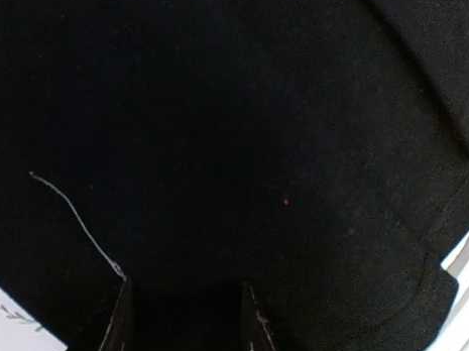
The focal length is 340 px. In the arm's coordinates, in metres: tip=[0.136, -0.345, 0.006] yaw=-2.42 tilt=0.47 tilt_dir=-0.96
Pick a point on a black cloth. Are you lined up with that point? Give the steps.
Black cloth: at (257, 79)
Where the gripper would land: (187, 299)
Offset right in the picture ~ 0.019 m
Offset up in the picture ~ 0.064 m
Picture right, in the arm's axes = (cos(yaw), sin(yaw)) = (cos(-2.42), sin(-2.42)) = (-0.751, -0.661)
Picture up, in the arm's axes = (-sin(yaw), cos(yaw)) = (0.661, -0.751)
Move = offset right * picture right + offset up * picture up = 0.019 * (-0.751, -0.661) + 0.064 * (0.661, -0.751) = (0.028, -0.061) m
New position = tip + move = (0.136, -0.345) + (0.028, -0.061) = (0.164, -0.406) m
Distance to move = sqrt(0.028**2 + (-0.061)**2) = 0.067 m
Lined up (within 0.02 m)? 0.067 >= 0.02, so no
